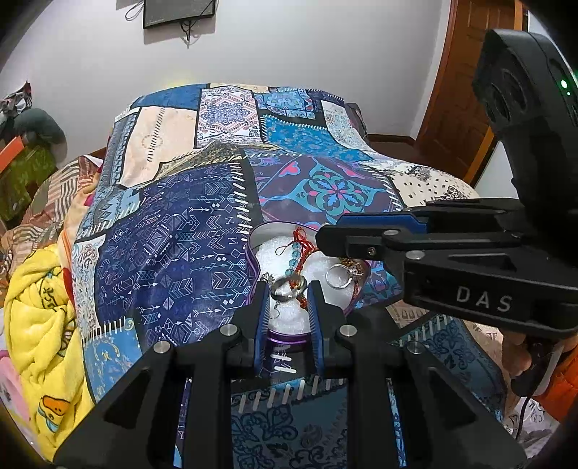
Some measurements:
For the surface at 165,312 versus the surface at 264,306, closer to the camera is the surface at 264,306.
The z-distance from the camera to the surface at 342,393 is 11.9 centimeters.
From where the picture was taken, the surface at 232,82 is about 110.4 centimeters away.
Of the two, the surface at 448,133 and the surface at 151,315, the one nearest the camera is the surface at 151,315.
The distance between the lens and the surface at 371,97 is 147.9 centimeters.
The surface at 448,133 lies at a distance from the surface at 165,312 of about 218.4 centimeters.
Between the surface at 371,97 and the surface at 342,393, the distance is 191.9 centimeters.
